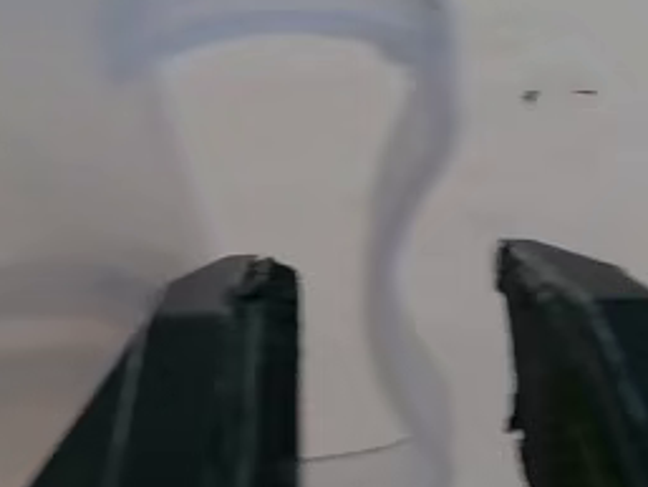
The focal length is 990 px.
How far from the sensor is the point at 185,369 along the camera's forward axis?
6.9 cm

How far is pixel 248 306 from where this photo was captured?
7.5 cm

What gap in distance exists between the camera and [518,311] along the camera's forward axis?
87 mm

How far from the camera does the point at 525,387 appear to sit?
8.8 cm

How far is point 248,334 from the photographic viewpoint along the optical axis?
0.238ft

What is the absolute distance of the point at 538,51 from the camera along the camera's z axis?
0.207 m

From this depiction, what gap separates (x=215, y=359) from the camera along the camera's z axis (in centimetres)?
6.9

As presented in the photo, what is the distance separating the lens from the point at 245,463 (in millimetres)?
64
